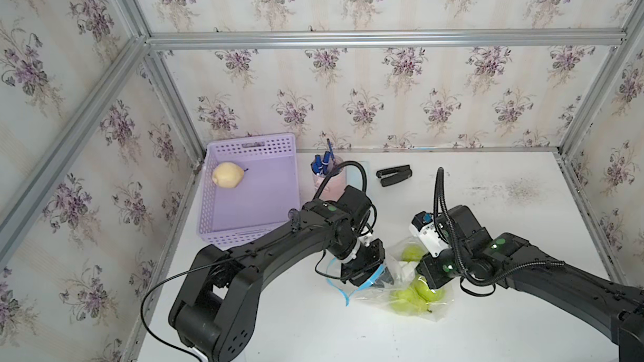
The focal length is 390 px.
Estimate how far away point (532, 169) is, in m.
1.206
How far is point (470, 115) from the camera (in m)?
1.184
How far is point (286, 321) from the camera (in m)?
1.063
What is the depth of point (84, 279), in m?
0.779
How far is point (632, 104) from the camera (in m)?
0.992
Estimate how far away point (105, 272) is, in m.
0.832
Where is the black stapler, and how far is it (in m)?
(394, 174), 1.137 m
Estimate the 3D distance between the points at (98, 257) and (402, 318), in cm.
66.4
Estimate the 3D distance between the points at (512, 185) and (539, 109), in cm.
25.0
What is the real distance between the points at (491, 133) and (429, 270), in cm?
64.7
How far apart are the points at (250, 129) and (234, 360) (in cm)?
84.0
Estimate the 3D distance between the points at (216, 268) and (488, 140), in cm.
98.0
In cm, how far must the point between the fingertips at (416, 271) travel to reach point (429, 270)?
10.9
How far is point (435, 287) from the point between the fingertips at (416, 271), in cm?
11.3
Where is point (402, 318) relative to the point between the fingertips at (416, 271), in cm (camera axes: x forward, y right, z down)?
1.1, -3.2, 10.9
